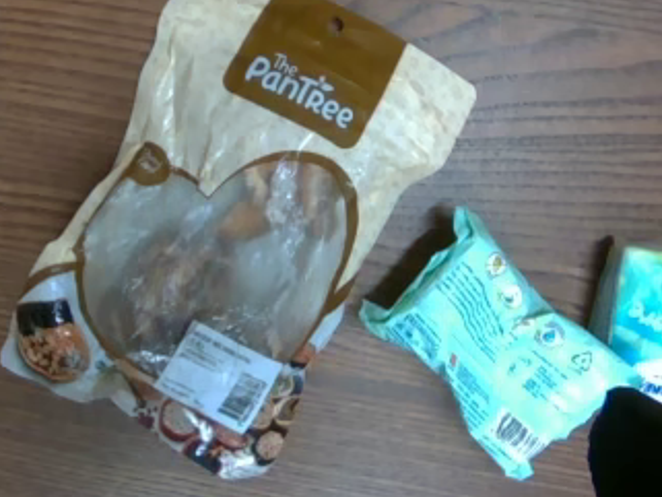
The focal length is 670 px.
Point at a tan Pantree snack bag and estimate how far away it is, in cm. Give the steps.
Pixel: (300, 114)
Edges: (136, 417), (343, 9)
Span in the image = sqrt((343 - 136)^2 + (417 - 9)^2) = 458 px
Actual span ≈ 21.7 cm
Distance = focal length * actual span / span in the image = 670 * 21.7 / 458 = 31.7 cm
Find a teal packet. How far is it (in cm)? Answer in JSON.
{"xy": [528, 372], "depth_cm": 31.0}
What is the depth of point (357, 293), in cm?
33.9
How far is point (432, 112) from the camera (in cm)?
32.2
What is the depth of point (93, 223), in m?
0.32
